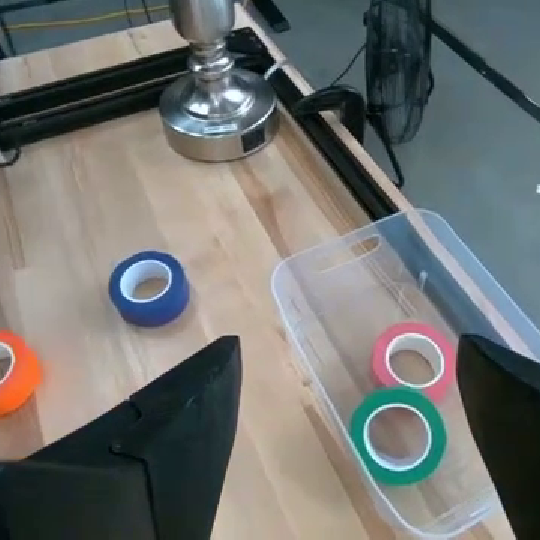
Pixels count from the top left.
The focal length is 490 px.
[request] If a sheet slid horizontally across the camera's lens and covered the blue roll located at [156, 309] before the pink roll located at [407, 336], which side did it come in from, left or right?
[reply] Left
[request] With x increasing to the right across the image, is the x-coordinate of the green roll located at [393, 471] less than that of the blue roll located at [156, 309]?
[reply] No
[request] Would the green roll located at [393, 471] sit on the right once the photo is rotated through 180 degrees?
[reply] No
